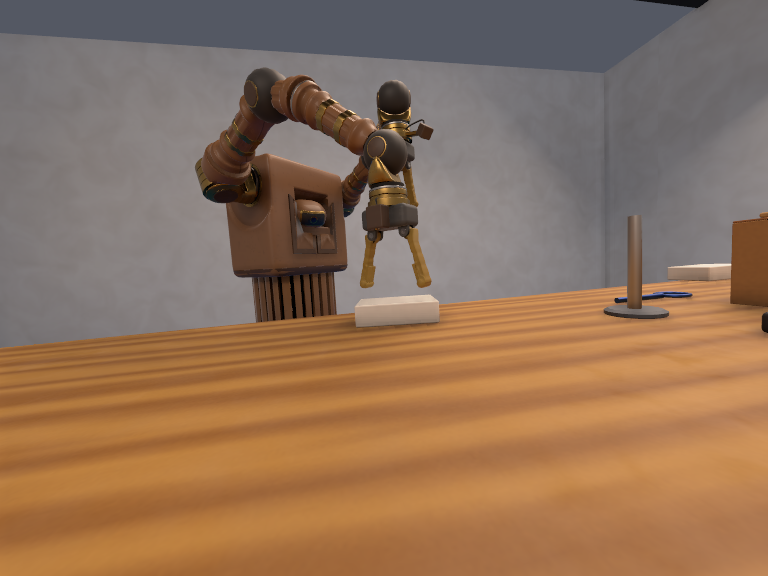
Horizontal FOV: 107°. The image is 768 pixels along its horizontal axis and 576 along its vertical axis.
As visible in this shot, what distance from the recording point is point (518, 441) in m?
0.147

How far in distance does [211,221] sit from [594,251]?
6356 millimetres

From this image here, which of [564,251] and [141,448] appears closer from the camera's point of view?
[141,448]

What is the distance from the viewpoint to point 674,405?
170 millimetres

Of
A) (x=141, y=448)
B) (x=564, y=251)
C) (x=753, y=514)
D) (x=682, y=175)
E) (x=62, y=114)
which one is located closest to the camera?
(x=753, y=514)

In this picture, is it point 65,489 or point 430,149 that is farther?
point 430,149

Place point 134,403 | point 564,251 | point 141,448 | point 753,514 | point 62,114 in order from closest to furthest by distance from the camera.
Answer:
1. point 753,514
2. point 141,448
3. point 134,403
4. point 62,114
5. point 564,251

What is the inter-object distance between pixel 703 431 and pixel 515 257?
5.254 meters

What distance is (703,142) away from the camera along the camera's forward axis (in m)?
3.797

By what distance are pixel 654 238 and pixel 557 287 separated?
1496 mm

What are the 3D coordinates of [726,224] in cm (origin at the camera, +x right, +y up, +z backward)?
(435.1, 80.7, -364.5)

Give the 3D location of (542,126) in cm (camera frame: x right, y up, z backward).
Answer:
(268.4, 273.4, -485.9)

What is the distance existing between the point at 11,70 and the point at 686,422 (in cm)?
632.9

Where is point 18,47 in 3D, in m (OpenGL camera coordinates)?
(-4.417, 2.906, -3.467)

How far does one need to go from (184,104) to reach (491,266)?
16.572 feet

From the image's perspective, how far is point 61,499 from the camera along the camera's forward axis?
0.422ft

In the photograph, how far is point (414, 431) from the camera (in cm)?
16.2

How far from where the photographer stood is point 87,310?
3.783m

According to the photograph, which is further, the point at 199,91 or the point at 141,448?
the point at 199,91

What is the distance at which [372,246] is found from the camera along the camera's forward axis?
1.651 ft

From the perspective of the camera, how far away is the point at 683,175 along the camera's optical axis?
4035 millimetres

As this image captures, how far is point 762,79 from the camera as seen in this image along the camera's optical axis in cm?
325.5

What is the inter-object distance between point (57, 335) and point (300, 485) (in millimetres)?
5576
